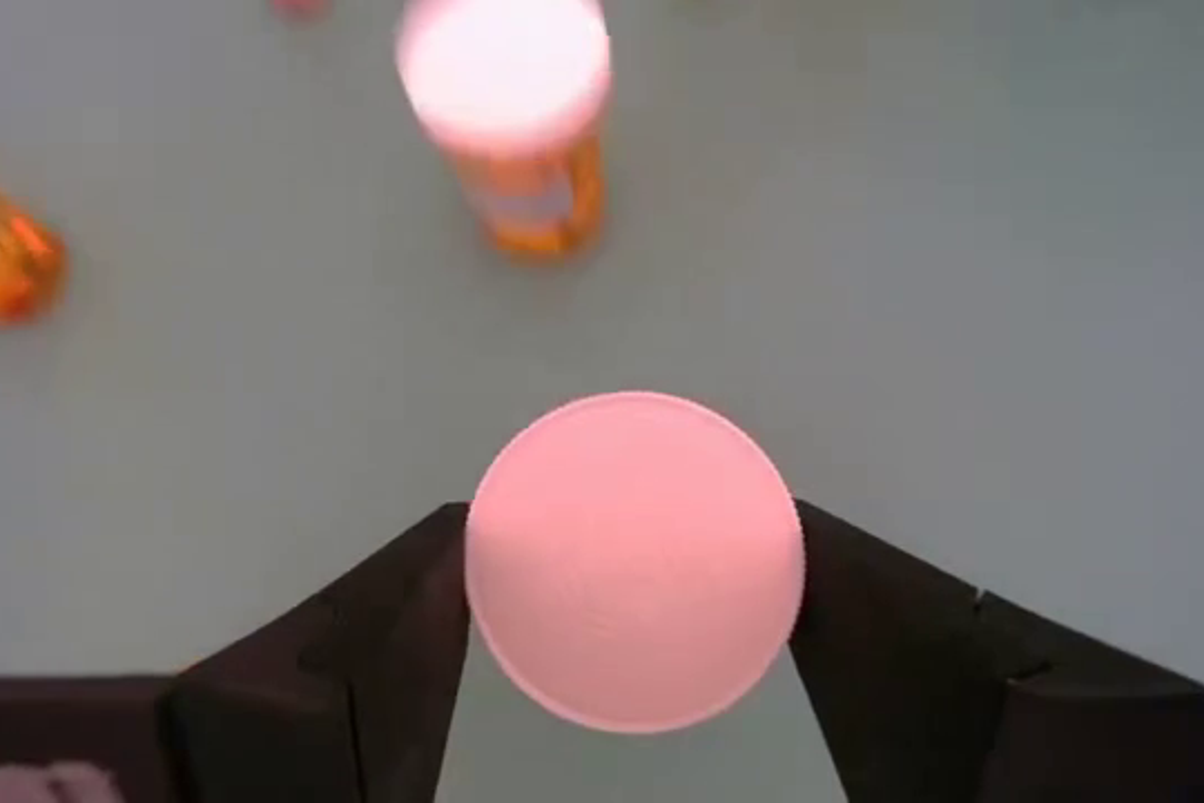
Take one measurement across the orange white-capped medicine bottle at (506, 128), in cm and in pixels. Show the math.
Real span ~ 3.8 cm
Endpoints: (424, 128), (598, 128)
Span in the image = 598 - 424 = 174 px
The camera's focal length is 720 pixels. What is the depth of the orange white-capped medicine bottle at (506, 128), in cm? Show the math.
Distance = focal length * real span / span in the image = 720 * 3.8 / 174 = 15.7 cm
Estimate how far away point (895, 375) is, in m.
0.19
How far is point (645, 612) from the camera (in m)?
0.09
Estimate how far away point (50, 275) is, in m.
0.22
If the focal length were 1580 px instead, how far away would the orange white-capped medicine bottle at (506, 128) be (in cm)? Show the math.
Distance = focal length * real span / span in the image = 1580 * 3.8 / 174 = 34.5 cm
